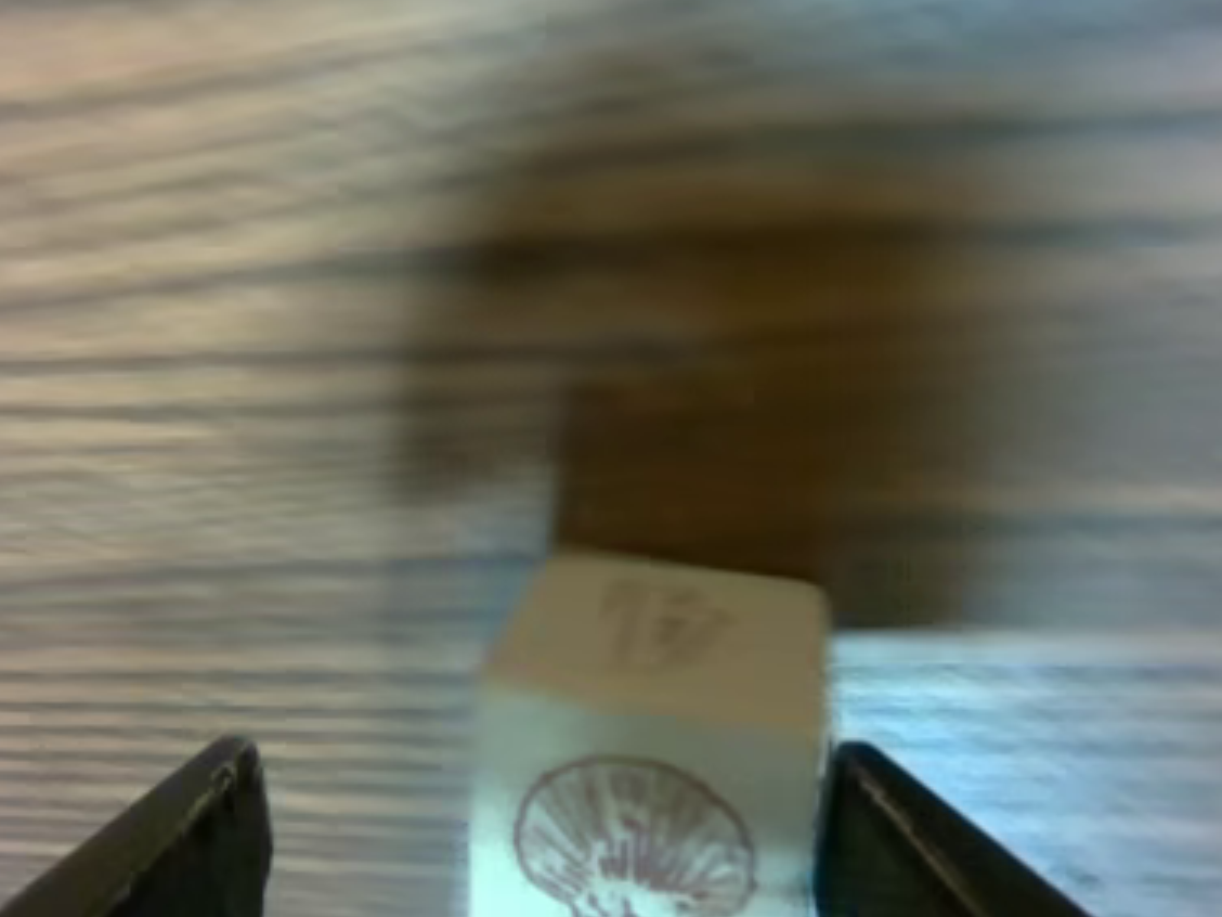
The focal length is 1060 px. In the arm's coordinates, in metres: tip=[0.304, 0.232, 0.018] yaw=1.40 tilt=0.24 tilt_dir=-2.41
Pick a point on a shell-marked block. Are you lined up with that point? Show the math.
Shell-marked block: at (651, 775)
Going straight down, the gripper lands at: (534, 798)
Error right in the image ≈ 0.011 m
Error up in the image ≈ 0.006 m
Image right, in the arm's axes = (cos(yaw), sin(yaw)) = (cos(1.40), sin(1.40)) = (0.170, 0.985)
Image up, in the arm's axes = (-sin(yaw), cos(yaw)) = (-0.985, 0.170)
Move = error right × image right + error up × image up = 0.011 × (0.170, 0.985) + 0.006 × (-0.985, 0.170) = (-0.004, 0.012) m
Target = tip + move = (0.304, 0.232) + (-0.004, 0.012) = (0.300, 0.244) m
Distance to move = √((-0.004)² + 0.012²) = 0.013 m
Lined up (within 0.02 m)? 0.013 < 0.02, so yes
